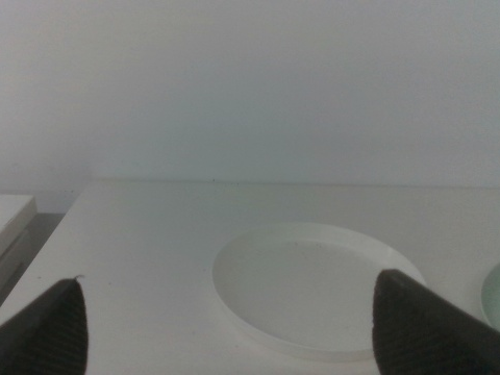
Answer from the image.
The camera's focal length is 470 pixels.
Prompt: Please report the left/right offset of the white bowl near (314, 297) from the gripper.
Response: Right: 8.3 centimetres

Prompt: Estimate depth: the white bowl near (314, 297).
Response: Approximately 41.3 centimetres

